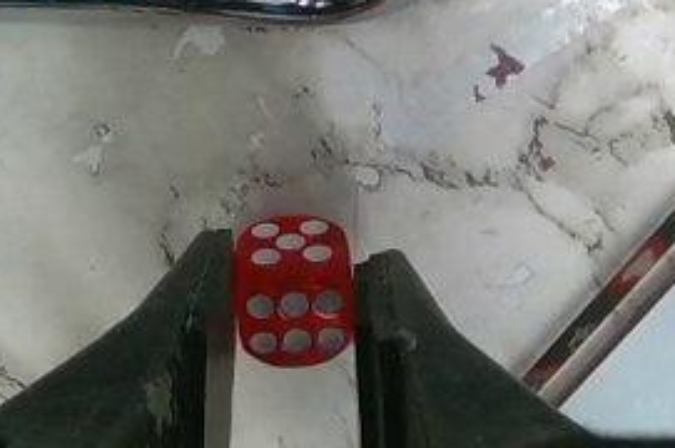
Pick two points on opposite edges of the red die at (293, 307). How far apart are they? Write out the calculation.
Physical size ≈ 2.4 cm
Opposite edges: (293, 215), (293, 367)
Apparent size = 367 - 215 = 152 px
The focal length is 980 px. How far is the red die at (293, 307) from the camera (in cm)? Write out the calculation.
Distance = focal length × physical size / apparent size = 980 × 2.4 / 152 = 15.5 cm
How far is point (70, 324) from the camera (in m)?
0.166
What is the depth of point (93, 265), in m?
0.162
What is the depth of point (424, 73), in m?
0.154
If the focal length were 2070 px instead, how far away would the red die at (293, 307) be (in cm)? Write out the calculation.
Distance = focal length × physical size / apparent size = 2070 × 2.4 / 152 = 32.7 cm
